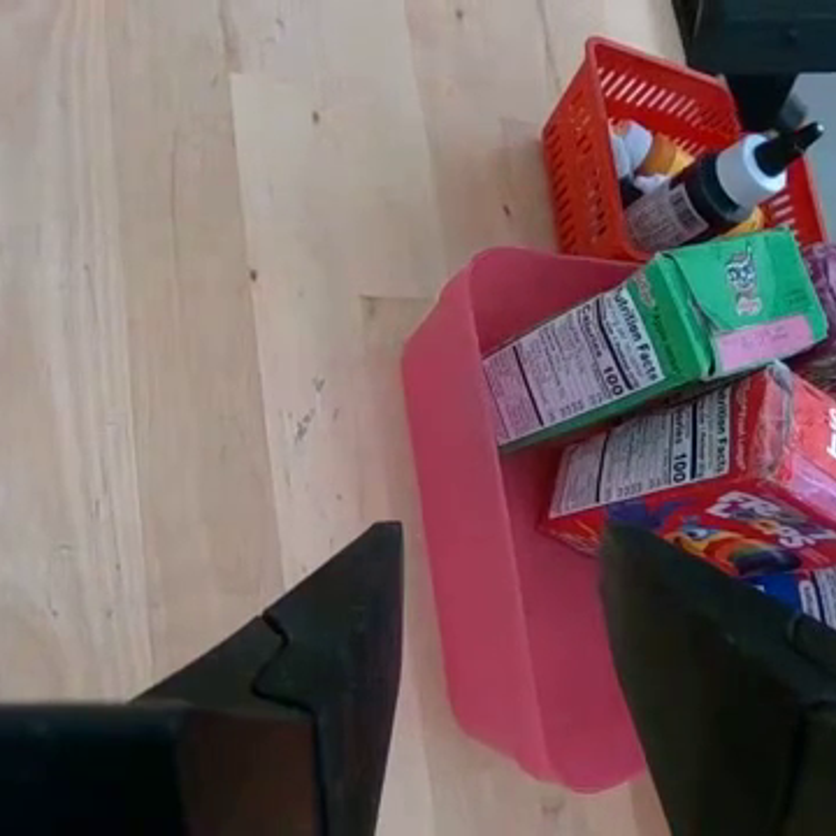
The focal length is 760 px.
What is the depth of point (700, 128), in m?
0.411
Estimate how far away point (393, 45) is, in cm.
35.9
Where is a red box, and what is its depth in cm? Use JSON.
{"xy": [744, 467], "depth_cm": 23.4}
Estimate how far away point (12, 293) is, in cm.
25.0
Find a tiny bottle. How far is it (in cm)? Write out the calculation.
Pixel: (709, 198)
Edges: (709, 155), (749, 217)
Size in the image = √((749 - 709)² + (217 - 155)²) = 74 px
True size ≈ 3.2 cm
Depth = focal length · true size / size in the image = 760 · 3.2 / 74 = 32.9 cm
